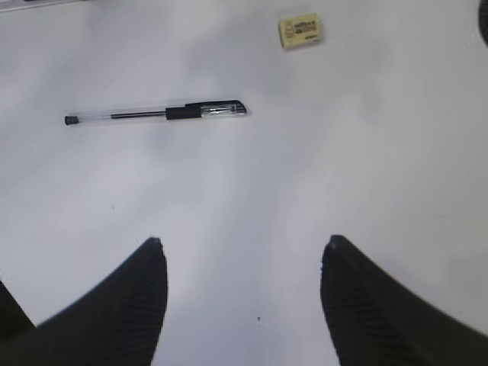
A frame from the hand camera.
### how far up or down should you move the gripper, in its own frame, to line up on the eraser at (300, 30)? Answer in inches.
up: 1.9

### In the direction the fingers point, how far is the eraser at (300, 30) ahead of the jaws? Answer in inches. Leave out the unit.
9.2

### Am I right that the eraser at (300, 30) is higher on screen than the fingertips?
yes

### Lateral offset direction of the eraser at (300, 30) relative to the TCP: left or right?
right

